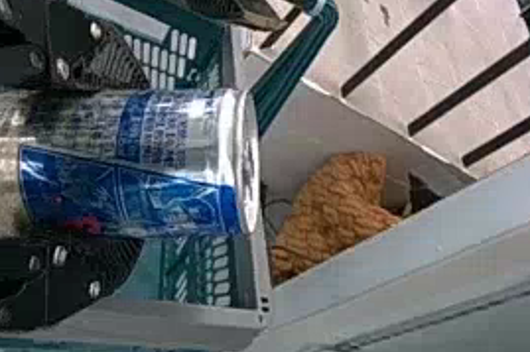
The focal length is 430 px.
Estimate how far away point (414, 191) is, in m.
1.328
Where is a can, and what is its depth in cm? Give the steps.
Pixel: (125, 164)
Edges: (92, 95), (95, 233)
Apparent size = sqrt((95 - 92)^2 + (233 - 95)^2) = 138 px
True size: about 4.6 cm
Distance = focal length * true size / apparent size = 430 * 4.6 / 138 = 14.3 cm
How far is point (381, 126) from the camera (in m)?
1.233
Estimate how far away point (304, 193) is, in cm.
131.7
